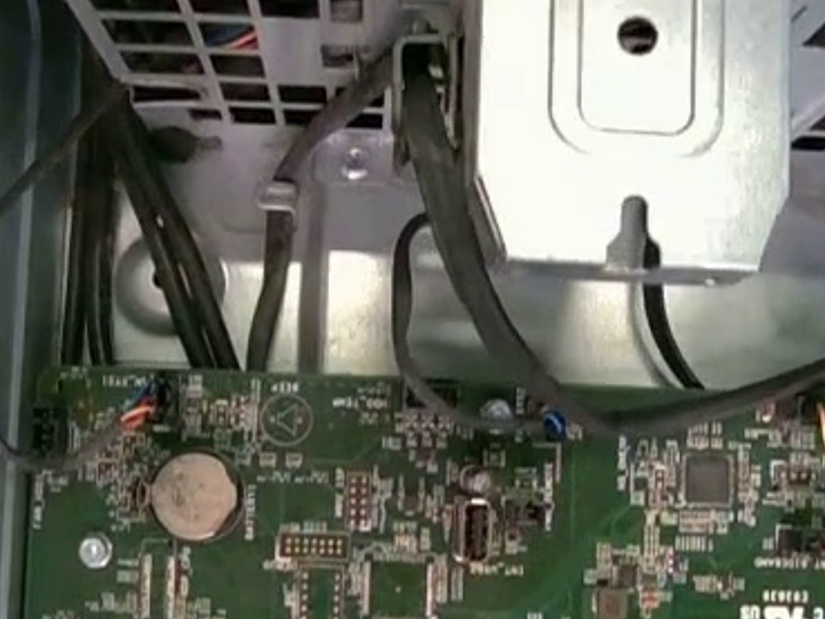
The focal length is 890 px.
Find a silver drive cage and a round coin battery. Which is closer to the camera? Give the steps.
Silver drive cage: pixel (629, 74), depth ≈ 13.4 cm
Round coin battery: pixel (197, 492), depth ≈ 20.6 cm
Comparison: 13.4 < 20.6
Closer: silver drive cage
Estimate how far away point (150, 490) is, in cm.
20.4
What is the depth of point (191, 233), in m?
0.232
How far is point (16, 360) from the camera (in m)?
0.205
